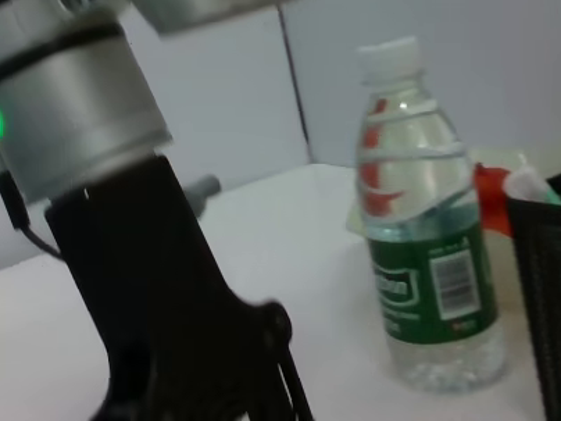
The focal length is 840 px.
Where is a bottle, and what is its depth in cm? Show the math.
Pixel: (425, 235)
Edge pixels: (390, 42), (450, 391)
Span in pixels = sqrt((450 - 390)^2 + (391 - 42)^2) = 354 px
Real span ≈ 17.7 cm
Distance = focal length * real span / span in pixels = 840 * 17.7 / 354 = 42.0 cm
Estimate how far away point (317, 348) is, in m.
0.512
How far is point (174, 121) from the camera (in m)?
0.939
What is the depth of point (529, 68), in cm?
68.7
